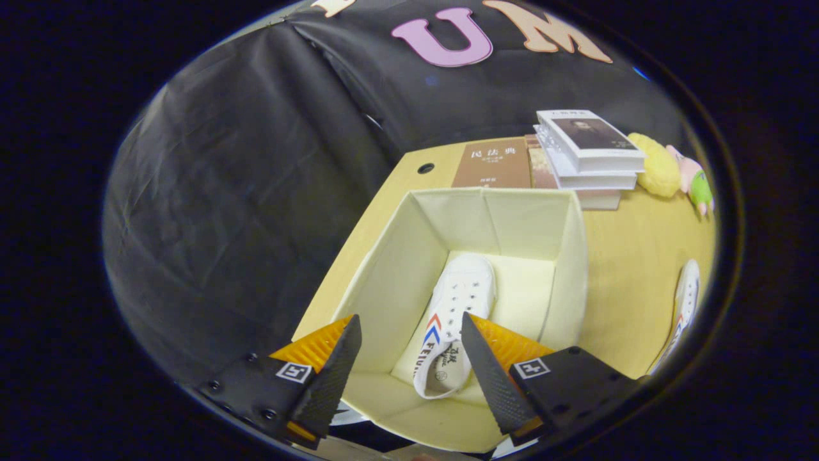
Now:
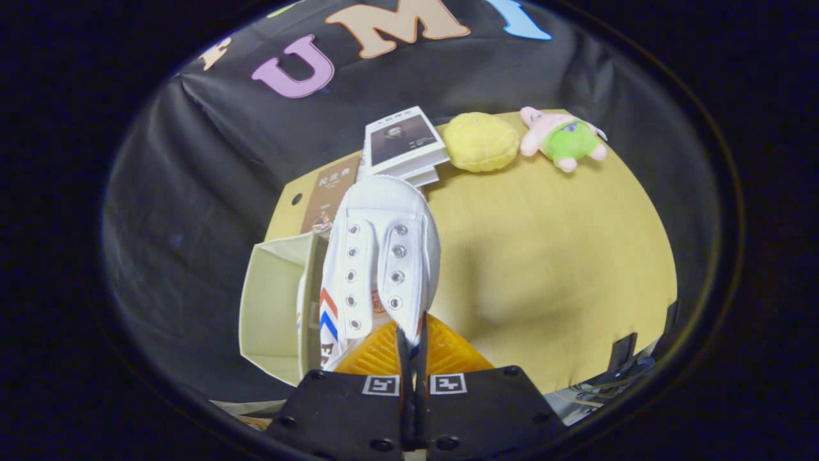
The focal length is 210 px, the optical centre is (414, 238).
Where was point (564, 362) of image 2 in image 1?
out of view
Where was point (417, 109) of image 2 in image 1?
[590, 113]
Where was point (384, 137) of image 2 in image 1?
[574, 127]
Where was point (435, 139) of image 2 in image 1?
[634, 147]
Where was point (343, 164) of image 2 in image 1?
[504, 143]
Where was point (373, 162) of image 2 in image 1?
[577, 145]
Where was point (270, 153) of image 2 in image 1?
[397, 114]
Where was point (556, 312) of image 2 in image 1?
out of view
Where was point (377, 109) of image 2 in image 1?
[536, 101]
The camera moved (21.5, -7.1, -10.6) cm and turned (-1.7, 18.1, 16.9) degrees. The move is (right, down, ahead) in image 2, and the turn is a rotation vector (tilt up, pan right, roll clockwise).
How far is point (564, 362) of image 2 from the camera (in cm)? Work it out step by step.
Match in image 1: out of view, so can't triangulate
Estimated depth ≈ 21.4 cm
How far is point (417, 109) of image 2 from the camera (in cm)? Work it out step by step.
Match in image 1: (590, 113)
Lens distortion: too large to triangulate
Estimated depth ≈ 48.9 cm
